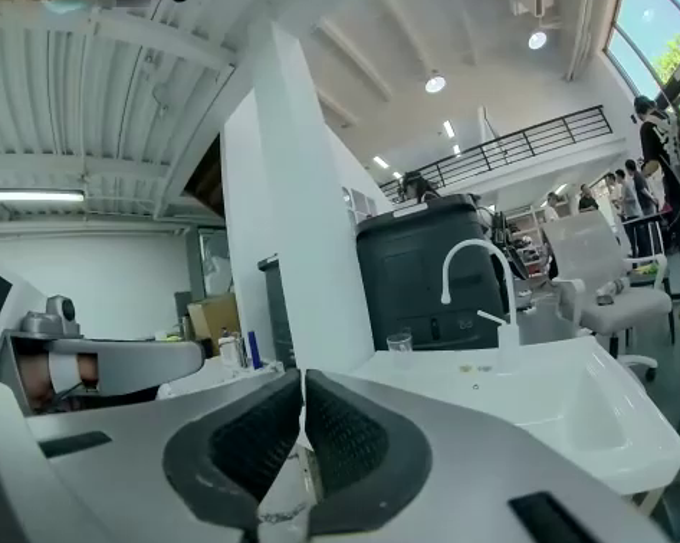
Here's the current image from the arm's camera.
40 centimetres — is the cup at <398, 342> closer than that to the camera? no
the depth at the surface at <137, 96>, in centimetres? 102.3 centimetres
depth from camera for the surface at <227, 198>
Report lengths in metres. 1.475 metres
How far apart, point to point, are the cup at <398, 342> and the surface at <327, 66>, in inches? 219.6 inches
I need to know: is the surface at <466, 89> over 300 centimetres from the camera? yes
